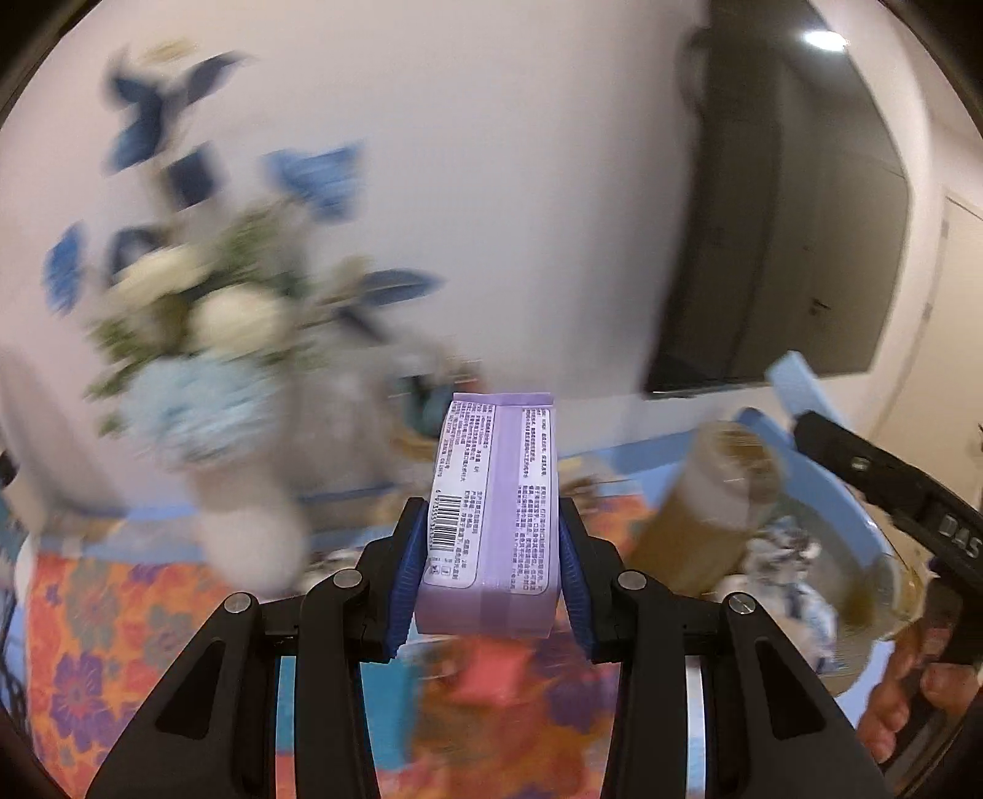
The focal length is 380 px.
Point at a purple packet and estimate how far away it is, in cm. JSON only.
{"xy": [493, 533], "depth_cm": 9.3}
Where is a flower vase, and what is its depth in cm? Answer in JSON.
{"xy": [254, 531], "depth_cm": 21.5}
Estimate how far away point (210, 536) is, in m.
0.209
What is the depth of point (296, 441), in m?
0.337
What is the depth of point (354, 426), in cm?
35.3
